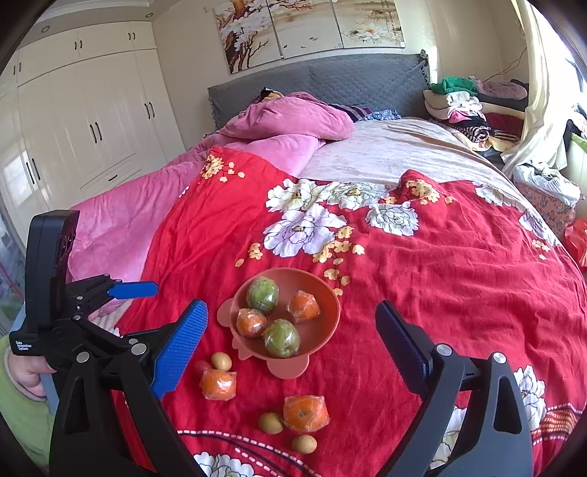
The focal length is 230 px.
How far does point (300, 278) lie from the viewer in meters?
0.318

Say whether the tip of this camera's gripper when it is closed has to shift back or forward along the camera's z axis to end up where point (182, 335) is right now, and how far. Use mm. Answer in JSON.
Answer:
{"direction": "back", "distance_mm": 44}

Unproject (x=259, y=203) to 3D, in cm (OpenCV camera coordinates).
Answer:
(-7.6, -9.2, 52.9)

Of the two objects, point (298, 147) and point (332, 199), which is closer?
point (332, 199)

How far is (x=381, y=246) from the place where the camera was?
338 mm

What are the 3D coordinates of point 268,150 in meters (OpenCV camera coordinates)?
(-0.066, -0.271, 0.627)

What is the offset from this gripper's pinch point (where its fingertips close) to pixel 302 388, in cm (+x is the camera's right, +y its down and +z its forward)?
(1.2, 12.0, 7.5)

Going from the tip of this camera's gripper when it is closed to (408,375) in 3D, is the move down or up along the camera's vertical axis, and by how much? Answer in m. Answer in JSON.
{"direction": "down", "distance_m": 0.018}

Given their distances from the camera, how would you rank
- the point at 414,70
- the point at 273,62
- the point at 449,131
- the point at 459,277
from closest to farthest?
1. the point at 459,277
2. the point at 449,131
3. the point at 414,70
4. the point at 273,62

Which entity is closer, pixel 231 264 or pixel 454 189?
pixel 231 264

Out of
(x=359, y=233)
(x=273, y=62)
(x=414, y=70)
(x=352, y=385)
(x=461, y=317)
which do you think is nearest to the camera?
(x=352, y=385)

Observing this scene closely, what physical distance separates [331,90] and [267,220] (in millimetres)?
1733

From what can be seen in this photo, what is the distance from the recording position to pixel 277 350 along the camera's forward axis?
0.225 metres

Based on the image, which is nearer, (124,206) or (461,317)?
(461,317)

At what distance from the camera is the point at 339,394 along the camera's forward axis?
0.605ft

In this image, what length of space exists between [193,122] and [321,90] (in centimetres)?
162.6

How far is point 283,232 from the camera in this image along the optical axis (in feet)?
1.433

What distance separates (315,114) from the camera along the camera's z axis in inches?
34.32

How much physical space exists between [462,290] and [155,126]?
9.793ft

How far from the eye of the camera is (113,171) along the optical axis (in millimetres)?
1681

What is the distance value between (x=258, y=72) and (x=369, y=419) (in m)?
2.448

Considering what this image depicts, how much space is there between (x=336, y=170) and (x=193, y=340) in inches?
27.04

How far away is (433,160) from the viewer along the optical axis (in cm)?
64.3

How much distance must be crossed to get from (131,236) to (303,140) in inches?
26.39

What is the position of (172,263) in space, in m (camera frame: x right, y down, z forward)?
(-0.241, 0.044, 0.411)

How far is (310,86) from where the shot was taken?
1.637 m

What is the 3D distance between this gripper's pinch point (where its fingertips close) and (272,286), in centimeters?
17.8
